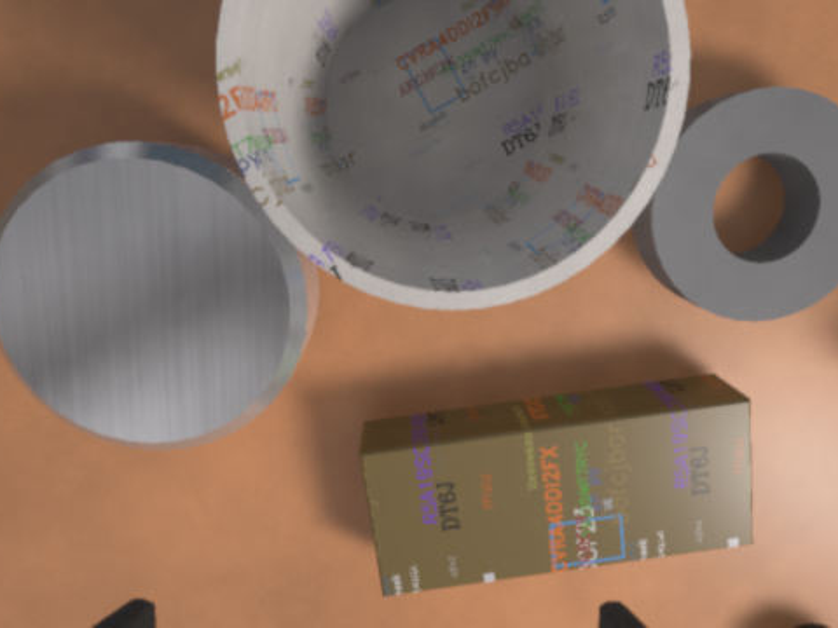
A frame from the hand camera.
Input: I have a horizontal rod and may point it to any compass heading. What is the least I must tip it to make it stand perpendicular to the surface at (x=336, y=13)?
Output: 5 degrees
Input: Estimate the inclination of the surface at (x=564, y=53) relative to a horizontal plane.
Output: 85 degrees
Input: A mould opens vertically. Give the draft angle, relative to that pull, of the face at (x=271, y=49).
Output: 5 degrees
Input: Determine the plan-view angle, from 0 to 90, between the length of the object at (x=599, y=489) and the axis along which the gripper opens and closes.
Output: 8 degrees
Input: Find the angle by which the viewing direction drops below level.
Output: 77 degrees
